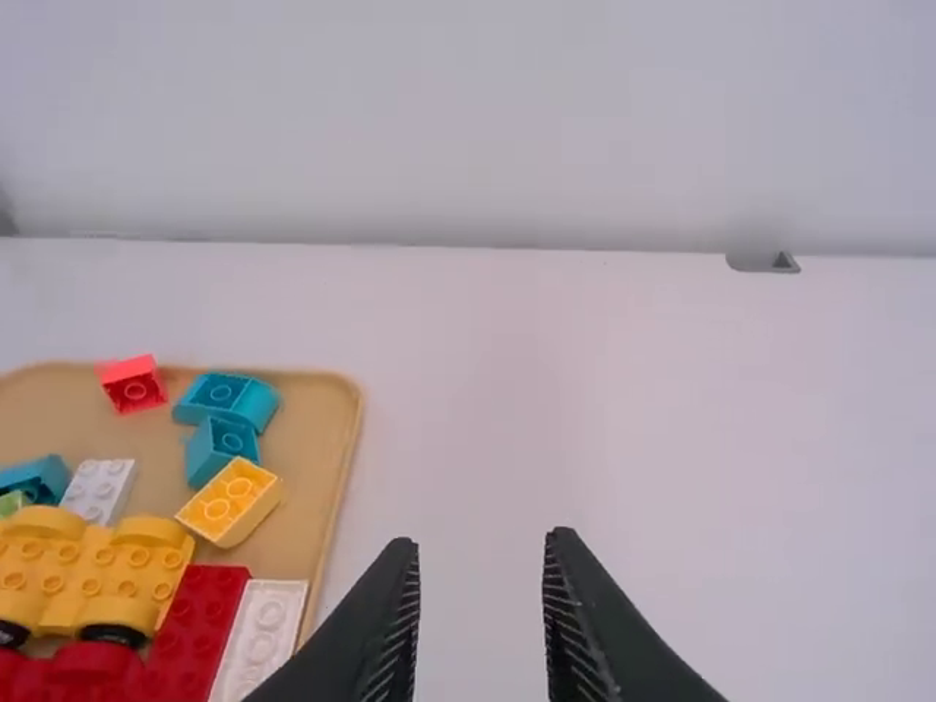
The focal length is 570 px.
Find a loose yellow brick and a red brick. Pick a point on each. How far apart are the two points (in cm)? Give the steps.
Loose yellow brick: at (231, 502), depth ~ 31.7 cm
Red brick: at (201, 629), depth ~ 26.8 cm
Gap across the image ~ 4.9 cm
Depth gap = 31.7 - 26.8 = 4.9 cm
Total distance = sqrt(gap across the image**2 + depth gap**2) = sqrt(4.9**2 + 4.9**2) = 6.9 cm
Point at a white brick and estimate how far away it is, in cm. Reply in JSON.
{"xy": [262, 644], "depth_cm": 27.0}
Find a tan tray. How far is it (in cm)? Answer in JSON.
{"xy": [347, 423], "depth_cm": 38.7}
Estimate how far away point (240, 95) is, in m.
0.49
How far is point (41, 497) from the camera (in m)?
0.33
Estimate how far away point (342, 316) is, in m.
0.48
